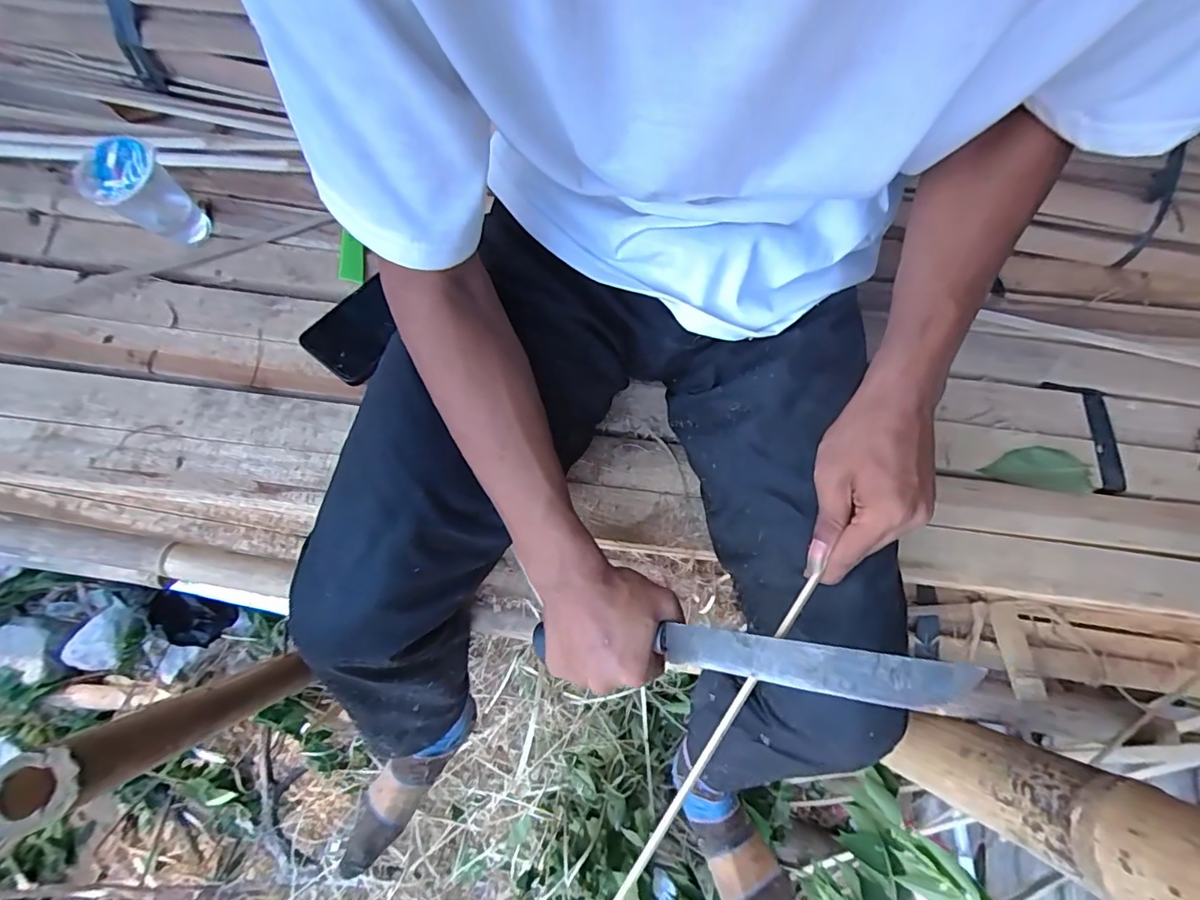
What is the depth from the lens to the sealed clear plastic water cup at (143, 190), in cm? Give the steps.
Edges: (76, 165), (211, 232)
Physical span across the view ≈ 15.5 cm
Apparent span = sqrt((211 - 76)^2 + (232 - 165)^2) = 151 px
Focal length ≈ 520 px
Distance = focal length * physical span / apparent span = 520 * 15.5 / 151 = 53.4 cm
